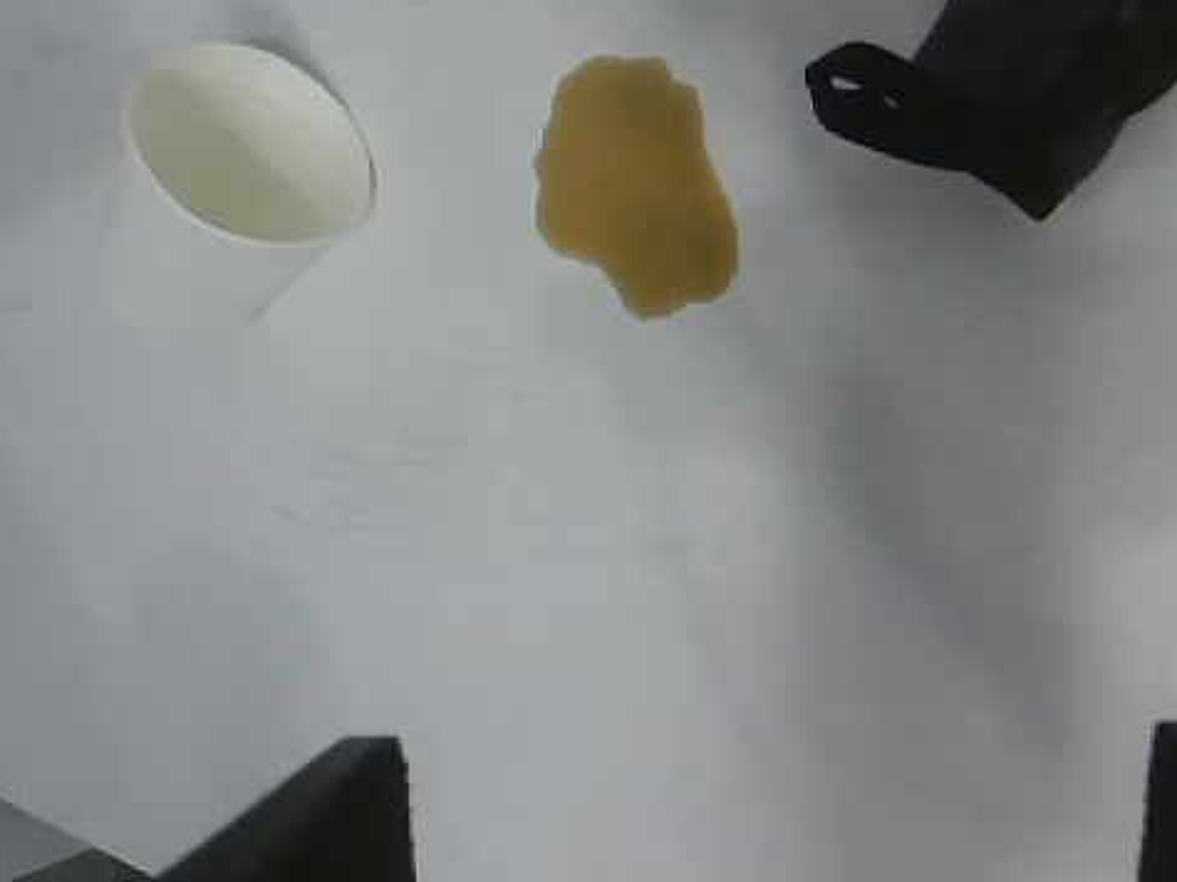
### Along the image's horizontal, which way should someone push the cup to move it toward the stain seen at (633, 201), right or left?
Right.

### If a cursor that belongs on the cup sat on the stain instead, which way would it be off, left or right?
Right.

